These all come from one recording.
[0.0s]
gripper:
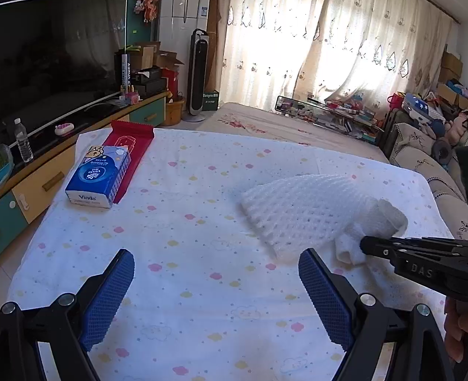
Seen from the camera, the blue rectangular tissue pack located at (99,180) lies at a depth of 20.0 cm.
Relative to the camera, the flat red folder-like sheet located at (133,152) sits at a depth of 26.8 cm.
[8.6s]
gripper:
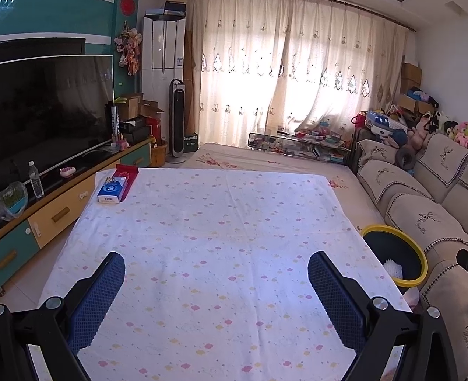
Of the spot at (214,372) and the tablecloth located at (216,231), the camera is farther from the tablecloth located at (216,231).
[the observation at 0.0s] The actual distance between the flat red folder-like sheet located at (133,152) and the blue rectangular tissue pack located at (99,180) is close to 7.9 cm.
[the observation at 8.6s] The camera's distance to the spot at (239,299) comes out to 28.9 cm.
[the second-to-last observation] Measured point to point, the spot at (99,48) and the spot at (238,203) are 170.6 cm apart.
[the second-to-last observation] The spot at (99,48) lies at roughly 119.2 cm from the camera.
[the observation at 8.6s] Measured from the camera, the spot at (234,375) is 18.9 cm away.
